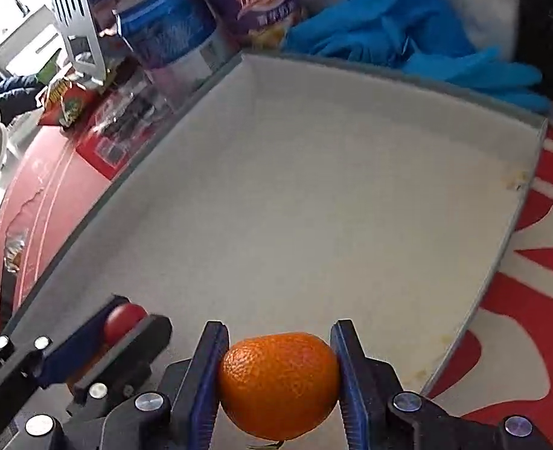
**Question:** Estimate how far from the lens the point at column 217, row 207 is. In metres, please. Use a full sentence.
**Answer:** As far as I can tell, the point at column 217, row 207 is 0.220 meters from the camera.

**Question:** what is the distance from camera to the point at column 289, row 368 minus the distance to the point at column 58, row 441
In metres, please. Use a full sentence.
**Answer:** Depth-wise, the point at column 289, row 368 exceeds the point at column 58, row 441 by 0.030 meters.

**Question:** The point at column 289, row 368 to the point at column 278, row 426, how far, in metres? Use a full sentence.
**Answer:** The direct distance between the point at column 289, row 368 and the point at column 278, row 426 works out to 0.016 meters.

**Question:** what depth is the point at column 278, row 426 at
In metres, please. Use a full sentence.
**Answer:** The range from the camera to the point at column 278, row 426 is 0.087 meters.

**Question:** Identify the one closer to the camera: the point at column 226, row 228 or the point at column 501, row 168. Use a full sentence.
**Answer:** Looking at the point at column 226, row 228 and the point at column 501, row 168, the camera sits closer to the point at column 501, row 168.

